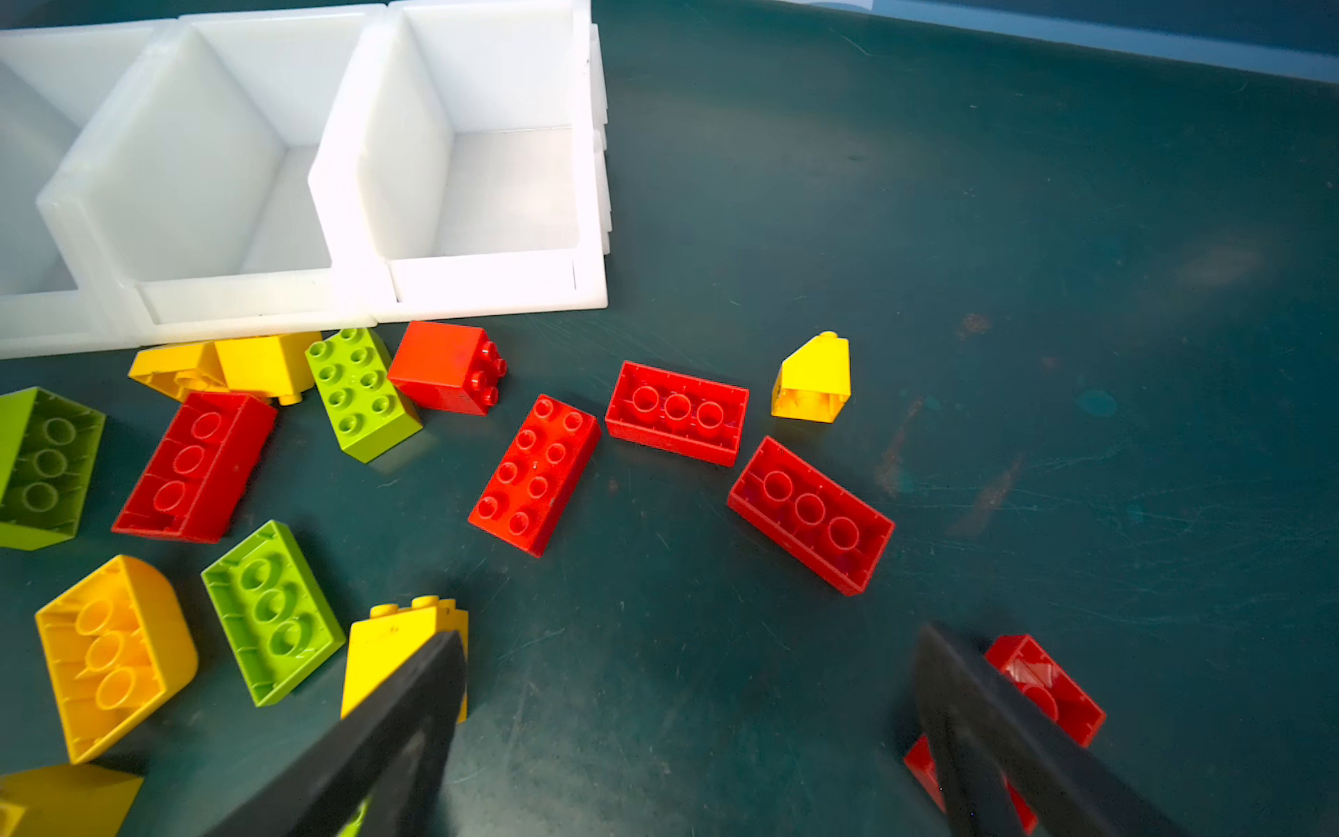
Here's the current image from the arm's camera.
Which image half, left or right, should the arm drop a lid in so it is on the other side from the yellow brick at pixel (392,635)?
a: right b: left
a
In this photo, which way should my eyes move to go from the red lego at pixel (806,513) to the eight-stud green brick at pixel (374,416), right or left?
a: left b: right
a
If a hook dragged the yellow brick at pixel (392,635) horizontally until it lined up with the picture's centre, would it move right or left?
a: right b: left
a
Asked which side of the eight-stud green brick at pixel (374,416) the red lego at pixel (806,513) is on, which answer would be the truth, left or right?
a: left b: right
b
